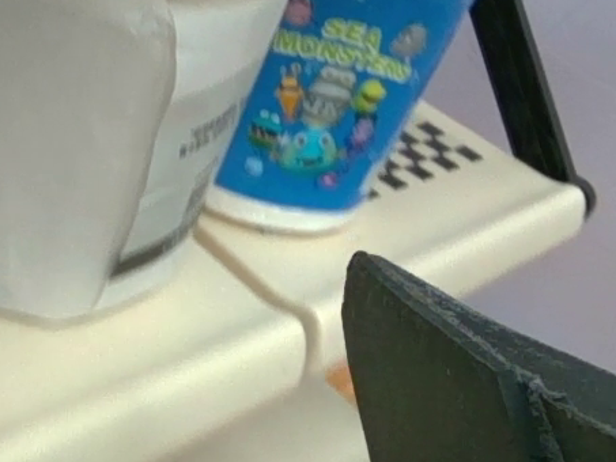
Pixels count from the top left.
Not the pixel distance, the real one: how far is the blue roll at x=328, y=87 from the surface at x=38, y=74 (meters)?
0.130 meters

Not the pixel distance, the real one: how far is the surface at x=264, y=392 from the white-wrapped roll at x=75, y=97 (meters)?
0.124 meters

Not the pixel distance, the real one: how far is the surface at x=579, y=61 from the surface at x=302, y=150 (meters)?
0.414 meters

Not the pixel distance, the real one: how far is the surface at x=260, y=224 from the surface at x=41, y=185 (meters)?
0.130 meters

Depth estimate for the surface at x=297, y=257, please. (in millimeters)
344 millimeters

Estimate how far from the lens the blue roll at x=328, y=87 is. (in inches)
12.5 inches

